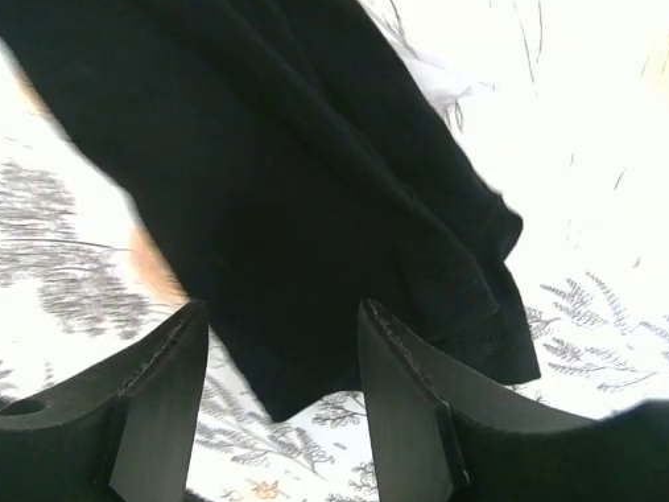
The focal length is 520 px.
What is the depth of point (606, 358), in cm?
17.1
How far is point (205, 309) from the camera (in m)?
0.14
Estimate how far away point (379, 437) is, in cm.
11.6
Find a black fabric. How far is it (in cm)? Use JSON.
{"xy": [199, 56], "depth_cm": 15.5}
